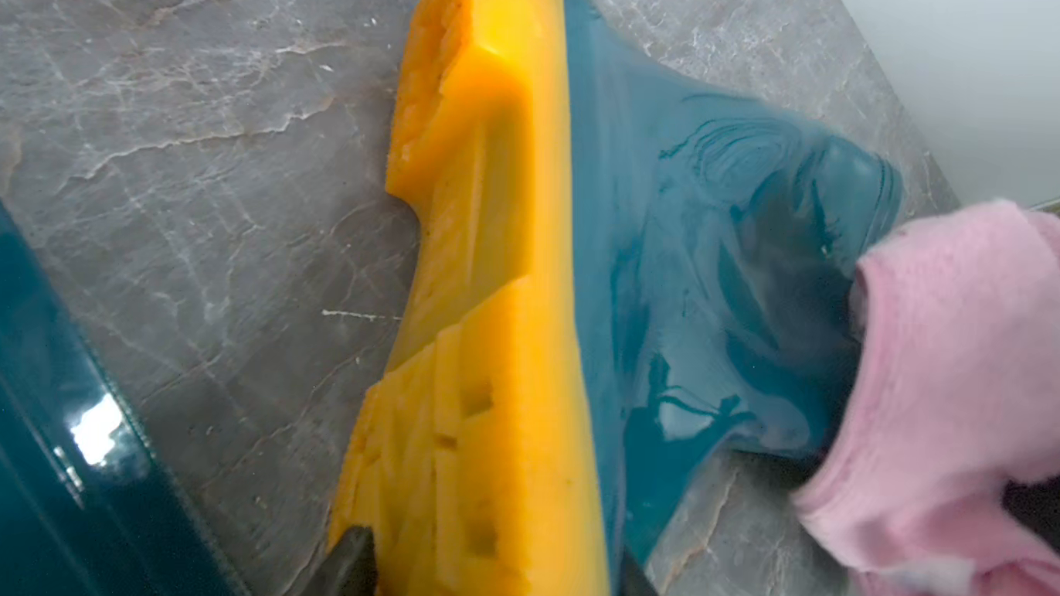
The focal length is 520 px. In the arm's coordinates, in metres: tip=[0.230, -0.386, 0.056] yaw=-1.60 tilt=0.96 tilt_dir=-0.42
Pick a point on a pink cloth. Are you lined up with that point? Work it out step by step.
Pink cloth: at (1037, 366)
Where the gripper would land if lowered straight down: (387, 521)
Error right in the image ≈ 0.181 m
Error up in the image ≈ 0.039 m
Image right, in the arm's axes = (cos(yaw), sin(yaw)) = (cos(-1.60), sin(-1.60)) = (-0.029, -1.000)
Image up, in the arm's axes = (-sin(yaw), cos(yaw)) = (1.000, -0.029)
Move = error right * image right + error up * image up = 0.181 * (-0.029, -1.000) + 0.039 * (1.000, -0.029) = (0.034, -0.182) m
New position = tip + move = (0.230, -0.386) + (0.034, -0.182) = (0.264, -0.568) m
Distance to move = sqrt(0.034^2 + (-0.182)^2) = 0.185 m
Lined up (within 0.02 m)? 0.185 >= 0.02, so no
